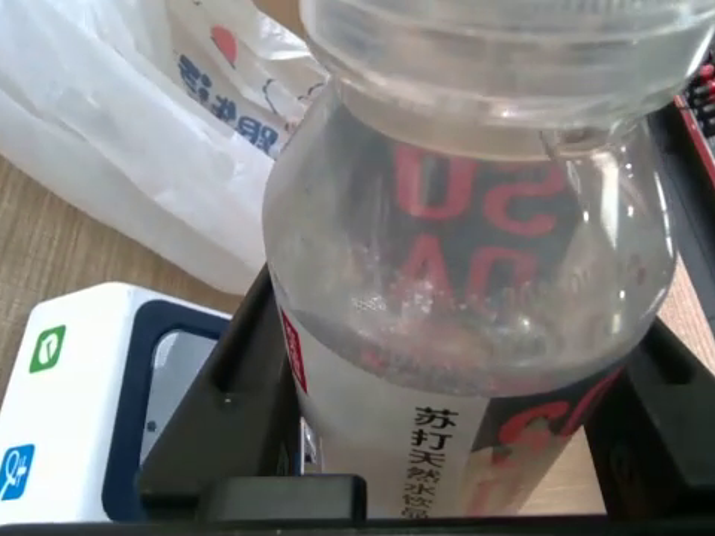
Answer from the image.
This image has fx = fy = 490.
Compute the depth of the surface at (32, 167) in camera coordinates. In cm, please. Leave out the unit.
21.2

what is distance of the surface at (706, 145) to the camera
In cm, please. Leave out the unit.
193.6

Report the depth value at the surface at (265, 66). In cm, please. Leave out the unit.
37.9

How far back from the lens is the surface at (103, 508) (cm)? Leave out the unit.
16.6

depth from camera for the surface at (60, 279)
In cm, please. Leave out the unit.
23.4

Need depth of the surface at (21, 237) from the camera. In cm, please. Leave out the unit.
22.6

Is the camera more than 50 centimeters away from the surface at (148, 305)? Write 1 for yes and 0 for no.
0

